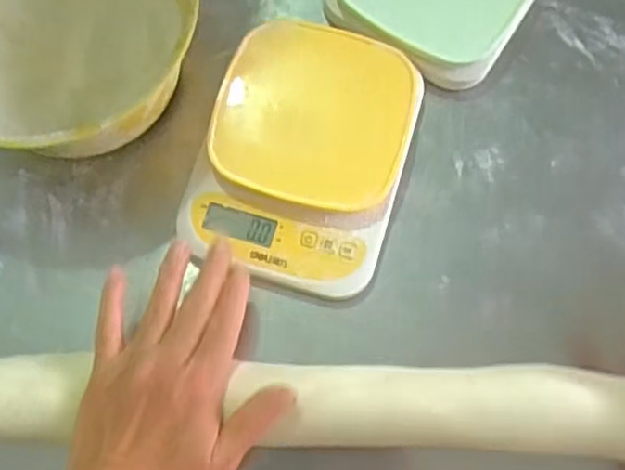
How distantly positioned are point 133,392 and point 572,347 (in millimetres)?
306

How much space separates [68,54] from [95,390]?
0.26 m

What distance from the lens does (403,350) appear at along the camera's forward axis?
0.47 meters

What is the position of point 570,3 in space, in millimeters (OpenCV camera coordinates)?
(215, -193, 554)

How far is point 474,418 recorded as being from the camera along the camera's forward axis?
1.296 ft

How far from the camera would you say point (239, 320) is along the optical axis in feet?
1.45

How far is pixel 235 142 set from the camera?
491mm

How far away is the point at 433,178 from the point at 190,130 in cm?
19.3

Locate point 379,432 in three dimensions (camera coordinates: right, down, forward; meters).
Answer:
(0.041, 0.120, 0.405)

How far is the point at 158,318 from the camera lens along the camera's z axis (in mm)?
432

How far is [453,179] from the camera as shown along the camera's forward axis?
51.3 cm

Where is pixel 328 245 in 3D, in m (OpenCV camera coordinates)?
(0.012, 0.008, 0.480)

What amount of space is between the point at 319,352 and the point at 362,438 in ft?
0.25

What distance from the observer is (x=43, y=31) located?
514mm

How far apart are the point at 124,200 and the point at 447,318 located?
0.26 meters

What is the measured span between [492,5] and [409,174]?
152 mm

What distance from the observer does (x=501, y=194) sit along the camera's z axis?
50.9 centimetres

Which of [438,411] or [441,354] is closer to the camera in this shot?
[438,411]

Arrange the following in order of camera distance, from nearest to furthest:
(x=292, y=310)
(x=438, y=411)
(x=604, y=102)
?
(x=438, y=411) → (x=292, y=310) → (x=604, y=102)

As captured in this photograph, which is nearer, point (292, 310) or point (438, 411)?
point (438, 411)

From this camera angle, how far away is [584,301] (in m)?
0.49

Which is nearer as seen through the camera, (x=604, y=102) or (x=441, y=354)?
(x=441, y=354)

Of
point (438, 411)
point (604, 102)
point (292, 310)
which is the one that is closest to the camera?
point (438, 411)
